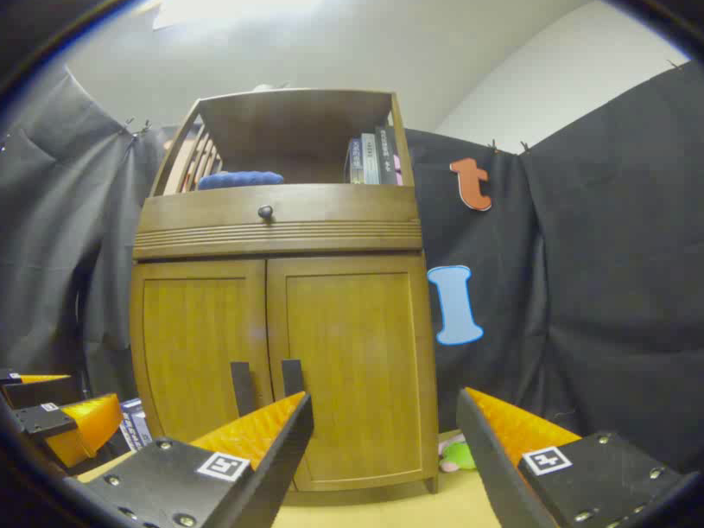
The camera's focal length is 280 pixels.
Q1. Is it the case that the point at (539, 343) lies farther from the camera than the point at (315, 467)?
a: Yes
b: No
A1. a

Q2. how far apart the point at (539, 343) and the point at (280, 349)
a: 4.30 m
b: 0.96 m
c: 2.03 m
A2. b

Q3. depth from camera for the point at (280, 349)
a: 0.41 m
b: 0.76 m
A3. a

